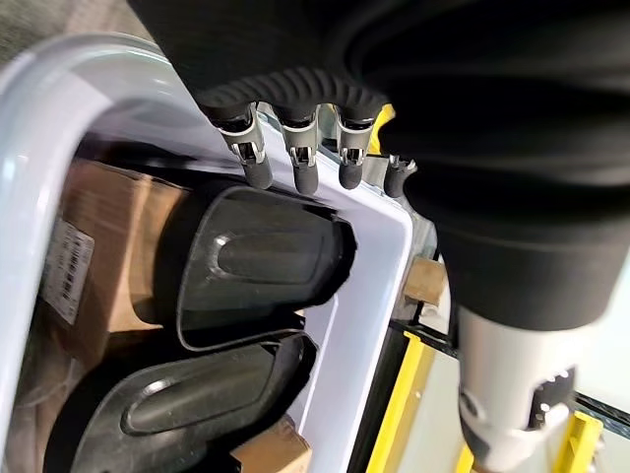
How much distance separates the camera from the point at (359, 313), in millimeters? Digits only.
420

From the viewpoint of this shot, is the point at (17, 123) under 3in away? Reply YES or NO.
NO

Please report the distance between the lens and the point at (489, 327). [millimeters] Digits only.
67

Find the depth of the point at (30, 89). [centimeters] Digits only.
10.8

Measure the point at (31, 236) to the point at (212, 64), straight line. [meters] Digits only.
0.099

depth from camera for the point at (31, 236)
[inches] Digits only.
4.5

